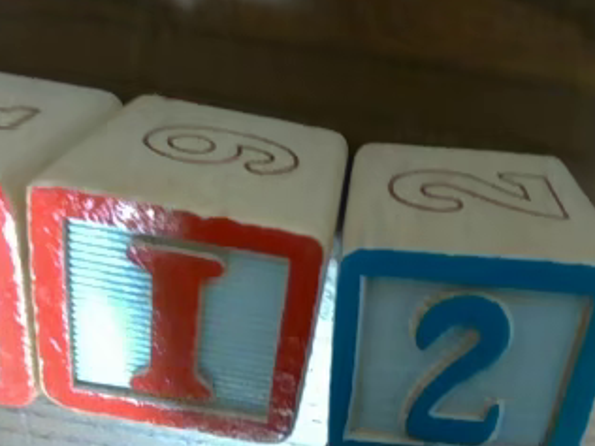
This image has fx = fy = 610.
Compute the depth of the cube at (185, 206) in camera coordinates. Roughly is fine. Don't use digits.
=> two inches
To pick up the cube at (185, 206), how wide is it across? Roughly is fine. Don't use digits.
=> one inch
